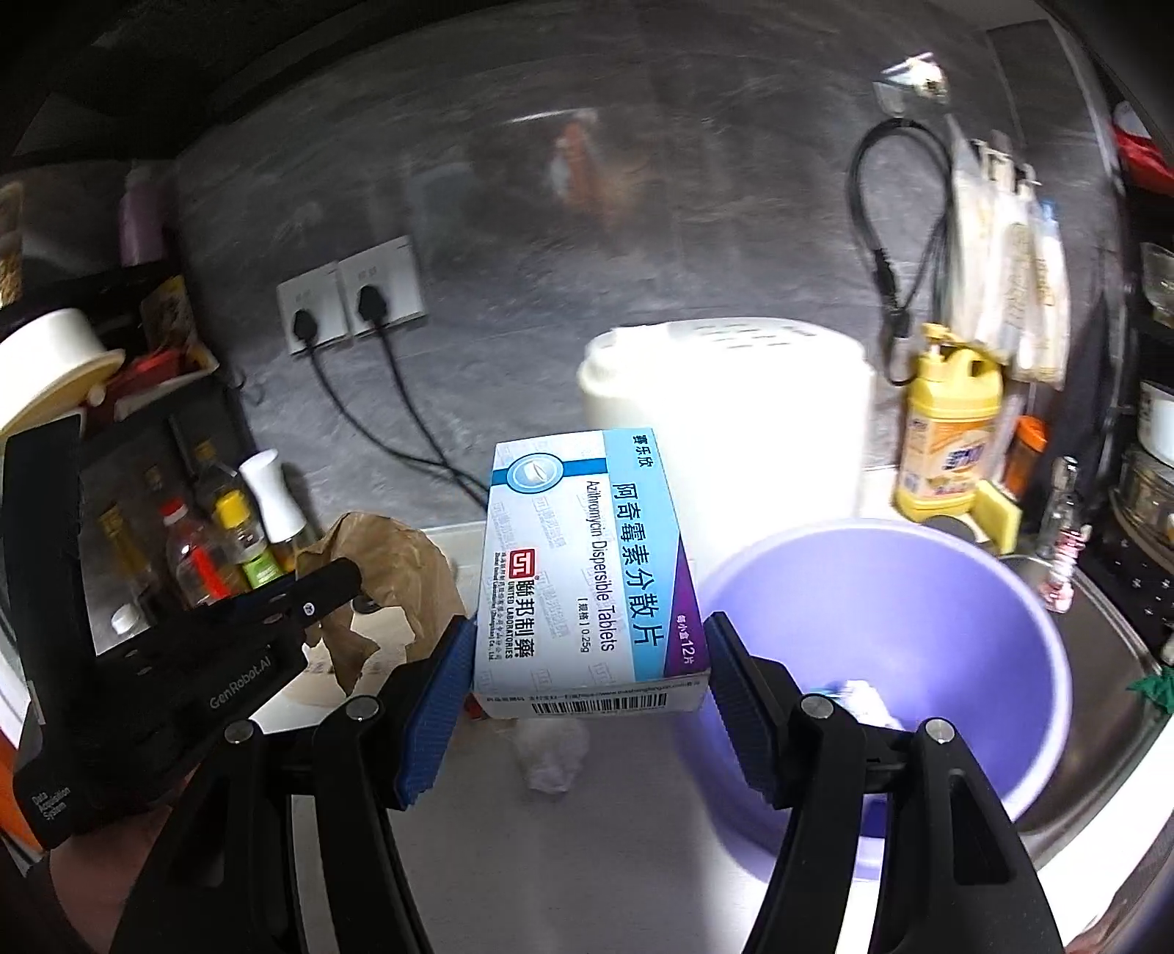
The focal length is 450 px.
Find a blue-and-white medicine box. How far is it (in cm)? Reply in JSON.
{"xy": [587, 572], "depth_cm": 13.1}
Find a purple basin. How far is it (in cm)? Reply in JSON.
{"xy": [917, 587], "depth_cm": 21.2}
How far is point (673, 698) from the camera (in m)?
0.112
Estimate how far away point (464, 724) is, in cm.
34.3
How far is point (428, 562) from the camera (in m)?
0.188
